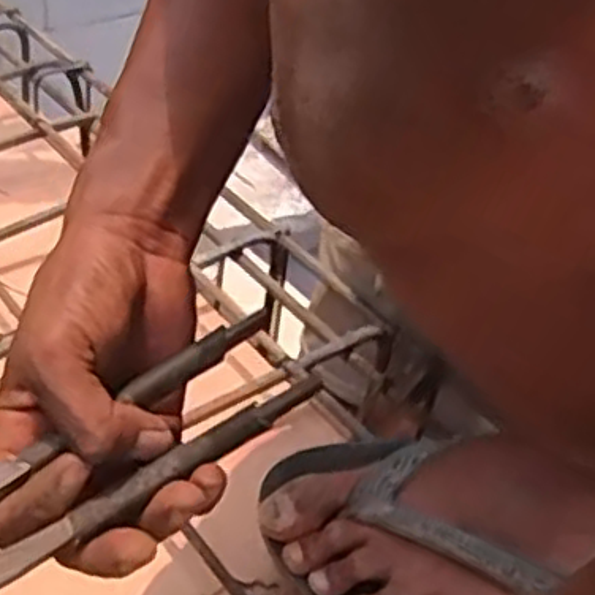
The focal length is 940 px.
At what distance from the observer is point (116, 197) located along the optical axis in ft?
1.28

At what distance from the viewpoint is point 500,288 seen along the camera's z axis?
0.21 meters

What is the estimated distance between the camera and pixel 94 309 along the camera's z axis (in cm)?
35.5

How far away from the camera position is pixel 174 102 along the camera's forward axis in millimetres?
396

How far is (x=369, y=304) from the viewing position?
72.5cm

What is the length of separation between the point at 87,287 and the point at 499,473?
26.4cm

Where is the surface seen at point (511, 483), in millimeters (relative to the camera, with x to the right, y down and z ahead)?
(111, 98, 514)

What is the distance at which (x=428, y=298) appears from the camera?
0.23 m

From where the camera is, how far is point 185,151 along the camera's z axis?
398mm

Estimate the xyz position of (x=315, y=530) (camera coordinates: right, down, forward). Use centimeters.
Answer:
(0.9, 12.7, 51.6)

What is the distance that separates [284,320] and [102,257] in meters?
0.52

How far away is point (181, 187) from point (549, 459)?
0.834ft

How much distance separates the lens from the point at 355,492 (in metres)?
0.53

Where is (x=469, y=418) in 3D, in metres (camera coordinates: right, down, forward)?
(0.121, 0.087, 0.695)

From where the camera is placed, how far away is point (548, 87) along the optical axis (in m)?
0.15
